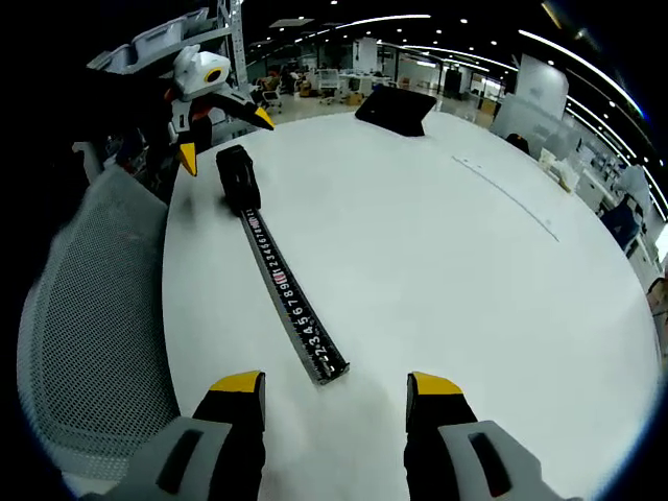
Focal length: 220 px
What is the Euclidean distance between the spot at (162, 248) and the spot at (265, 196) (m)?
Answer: 0.195
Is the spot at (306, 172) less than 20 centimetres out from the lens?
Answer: No.
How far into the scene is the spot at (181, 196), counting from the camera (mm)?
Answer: 346
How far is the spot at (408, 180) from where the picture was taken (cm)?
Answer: 32.3
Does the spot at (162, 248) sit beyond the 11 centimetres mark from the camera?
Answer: Yes.
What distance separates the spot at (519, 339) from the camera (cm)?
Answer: 15.9
